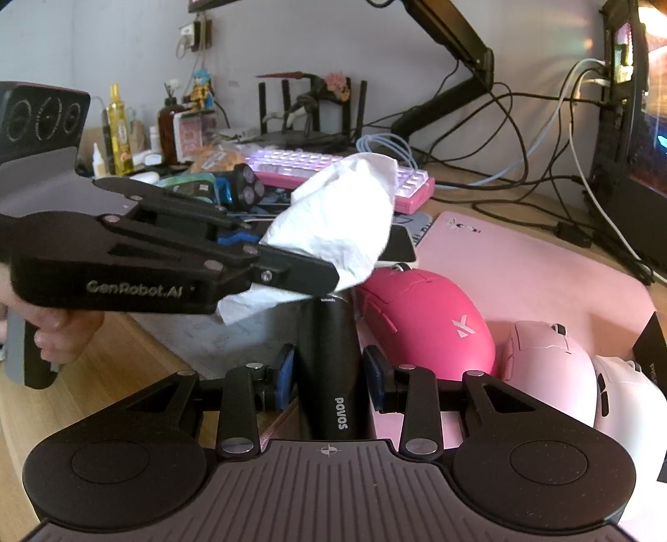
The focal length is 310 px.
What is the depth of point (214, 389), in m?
0.08
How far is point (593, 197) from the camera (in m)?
0.31
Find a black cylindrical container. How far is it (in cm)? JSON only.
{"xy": [329, 354], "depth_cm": 11.5}
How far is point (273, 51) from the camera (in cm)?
63.8
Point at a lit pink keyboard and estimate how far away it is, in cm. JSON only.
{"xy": [299, 167], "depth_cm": 41.1}
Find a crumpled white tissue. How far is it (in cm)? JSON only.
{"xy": [337, 225], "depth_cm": 13.9}
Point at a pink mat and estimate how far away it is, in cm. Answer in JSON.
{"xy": [521, 258], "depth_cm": 27.0}
